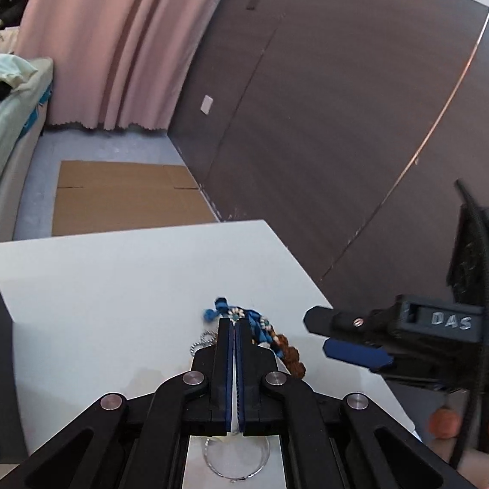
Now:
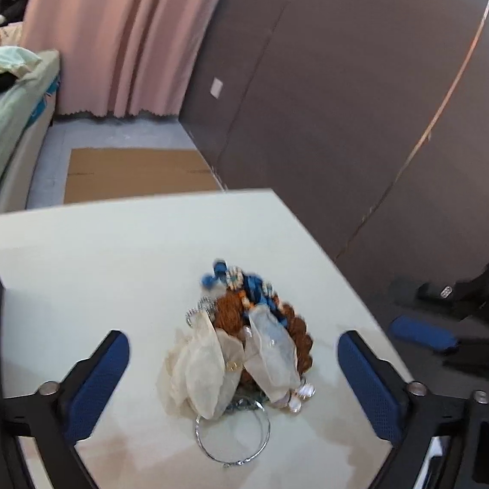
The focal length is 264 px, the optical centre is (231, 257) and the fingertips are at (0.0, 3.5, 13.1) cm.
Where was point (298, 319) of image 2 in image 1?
[292, 348]
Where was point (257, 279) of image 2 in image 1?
[256, 315]
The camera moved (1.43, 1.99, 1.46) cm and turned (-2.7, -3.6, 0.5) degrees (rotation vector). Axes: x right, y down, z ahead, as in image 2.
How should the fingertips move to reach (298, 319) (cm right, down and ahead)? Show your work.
Same point in image 1: (292, 348)
Lens distortion: too large to triangulate
Depth ≈ 20.8 cm
Right of the camera ≈ 5.5 cm
Down from the camera ≈ 5.1 cm
From the fingertips = (right, down, depth) - fingertips = (5.5, 5.1, 20.8) - (0.0, 3.5, 13.1) = (5.5, 1.6, 7.7) cm
Between the fingers? no
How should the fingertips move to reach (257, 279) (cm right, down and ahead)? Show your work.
Same point in image 1: (256, 315)
Lens distortion: small
Without the rotation = (256, 315) rotated by (2.7, 3.6, -0.5) degrees = (273, 302)
Parallax in y = 302 - 279 = 23 px
Pixels from centre = 302 - 257 = 45 px
Depth = (focal length · move down - pixels from centre · move ahead) / parallax = (264 · 1.99 - 45 · 1.46) / 23 = (525.36 - 65.7) / 23 = 459.66 / 23 = 20.0 cm
Right of the camera = (x - centre x) · depth / focal length = (257 - 231) · 20.0 / 264 = 2.0 cm
Down from the camera = (y - centre y) · depth / focal length = (279 - 257) · 20.0 / 264 = 1.7 cm
From the fingertips = (right, down, depth) - fingertips = (2.0, 1.7, 20.0) - (0.0, 3.5, 13.1) = (2.0, -1.8, 6.9) cm
Between the fingers? no
